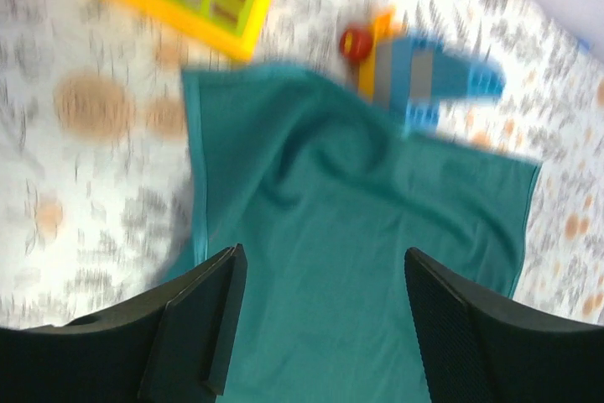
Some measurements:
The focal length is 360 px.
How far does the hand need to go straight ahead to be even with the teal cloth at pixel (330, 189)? Around 12.0 centimeters forward.
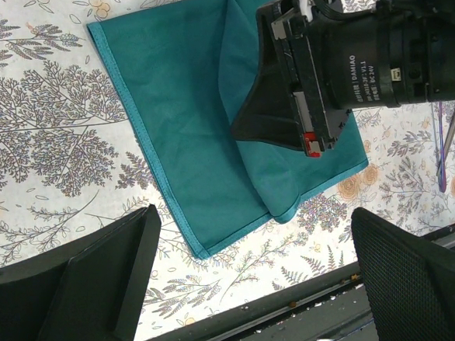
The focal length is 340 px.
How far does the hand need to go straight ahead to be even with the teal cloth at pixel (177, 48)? Around 20.1 centimeters forward.
